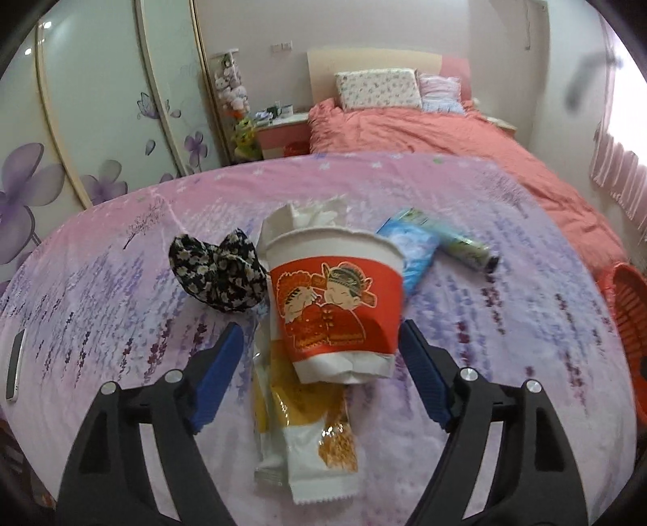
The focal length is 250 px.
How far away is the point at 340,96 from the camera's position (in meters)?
1.59

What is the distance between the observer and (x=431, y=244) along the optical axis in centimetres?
19.6

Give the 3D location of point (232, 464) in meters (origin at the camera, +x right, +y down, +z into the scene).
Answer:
(-0.056, 0.125, 0.111)

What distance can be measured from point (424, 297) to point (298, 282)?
0.11m

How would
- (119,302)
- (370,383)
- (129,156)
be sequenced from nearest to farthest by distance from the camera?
1. (370,383)
2. (119,302)
3. (129,156)

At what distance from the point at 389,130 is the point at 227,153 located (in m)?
1.58

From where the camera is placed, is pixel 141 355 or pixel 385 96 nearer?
pixel 141 355

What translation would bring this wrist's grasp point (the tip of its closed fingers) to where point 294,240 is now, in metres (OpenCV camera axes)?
(-0.015, -0.049, 0.015)

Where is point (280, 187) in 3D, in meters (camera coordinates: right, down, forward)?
(-0.057, -0.107, 0.330)

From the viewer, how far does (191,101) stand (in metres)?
1.39

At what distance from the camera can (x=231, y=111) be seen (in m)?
1.70

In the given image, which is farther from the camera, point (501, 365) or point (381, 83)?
point (381, 83)

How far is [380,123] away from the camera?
1.36 meters

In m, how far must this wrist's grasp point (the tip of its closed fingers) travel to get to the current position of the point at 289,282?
0.03

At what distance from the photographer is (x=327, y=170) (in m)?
0.35

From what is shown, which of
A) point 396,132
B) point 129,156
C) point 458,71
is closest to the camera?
point 129,156

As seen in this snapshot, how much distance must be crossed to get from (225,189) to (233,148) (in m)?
2.07

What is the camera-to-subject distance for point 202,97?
155.4cm

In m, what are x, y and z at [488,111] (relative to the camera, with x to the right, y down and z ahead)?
(1.738, -1.591, 1.776)

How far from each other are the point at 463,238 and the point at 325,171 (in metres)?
0.23

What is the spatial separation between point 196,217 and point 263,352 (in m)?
0.24

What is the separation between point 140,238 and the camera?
294 millimetres

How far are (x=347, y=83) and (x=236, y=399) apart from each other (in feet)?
6.71

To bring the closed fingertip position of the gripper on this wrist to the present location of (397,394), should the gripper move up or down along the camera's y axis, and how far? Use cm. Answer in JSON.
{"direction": "down", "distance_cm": 4.7}

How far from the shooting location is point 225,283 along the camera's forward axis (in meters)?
0.17

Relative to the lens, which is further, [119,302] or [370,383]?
[119,302]

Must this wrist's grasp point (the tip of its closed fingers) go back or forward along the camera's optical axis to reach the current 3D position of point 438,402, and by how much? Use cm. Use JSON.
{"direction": "back", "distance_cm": 6.1}
